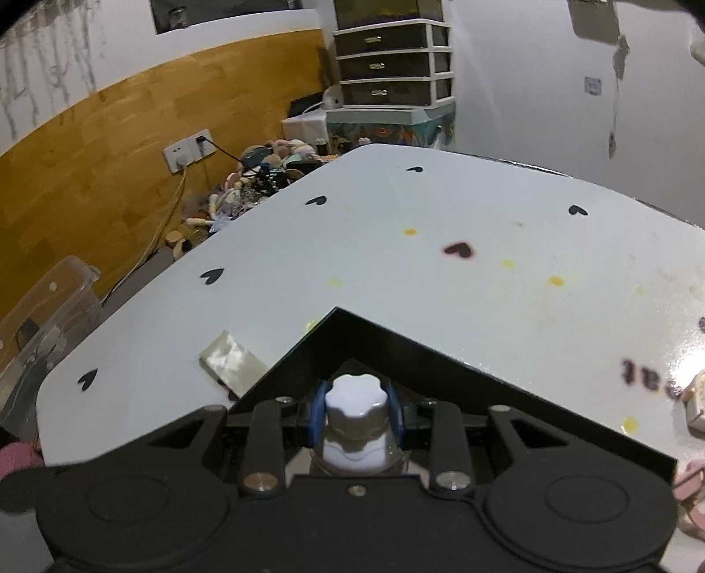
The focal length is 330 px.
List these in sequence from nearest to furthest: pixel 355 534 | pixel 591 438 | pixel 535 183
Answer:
1. pixel 355 534
2. pixel 591 438
3. pixel 535 183

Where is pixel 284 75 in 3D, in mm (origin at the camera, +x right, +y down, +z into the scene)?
(-273, -836, 954)

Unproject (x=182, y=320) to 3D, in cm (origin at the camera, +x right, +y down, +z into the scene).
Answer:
(-17.3, 1.4, 28.7)

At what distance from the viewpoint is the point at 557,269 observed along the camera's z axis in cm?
27.1

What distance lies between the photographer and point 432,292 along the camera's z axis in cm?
27.2

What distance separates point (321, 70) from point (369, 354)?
132.6 centimetres

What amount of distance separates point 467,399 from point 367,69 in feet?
3.326

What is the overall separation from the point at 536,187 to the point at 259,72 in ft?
3.265

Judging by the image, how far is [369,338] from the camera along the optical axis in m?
0.169

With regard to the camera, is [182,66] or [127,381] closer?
[127,381]

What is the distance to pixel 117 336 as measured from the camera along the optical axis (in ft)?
0.922

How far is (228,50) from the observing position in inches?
29.73

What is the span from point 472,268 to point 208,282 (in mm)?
268

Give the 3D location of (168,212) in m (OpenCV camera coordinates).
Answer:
(-0.580, -0.284, 0.845)

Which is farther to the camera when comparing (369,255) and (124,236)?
(124,236)

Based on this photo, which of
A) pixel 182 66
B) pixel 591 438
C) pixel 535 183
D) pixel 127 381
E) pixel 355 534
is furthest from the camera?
pixel 182 66

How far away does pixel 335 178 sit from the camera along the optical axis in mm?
479

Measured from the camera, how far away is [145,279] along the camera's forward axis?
2.497 feet

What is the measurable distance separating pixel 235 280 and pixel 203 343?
84mm

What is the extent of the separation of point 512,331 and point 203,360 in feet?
0.791

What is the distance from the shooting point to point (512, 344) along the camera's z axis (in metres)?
0.221

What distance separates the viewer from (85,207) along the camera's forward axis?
62.4 cm

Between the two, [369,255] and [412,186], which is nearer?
[369,255]
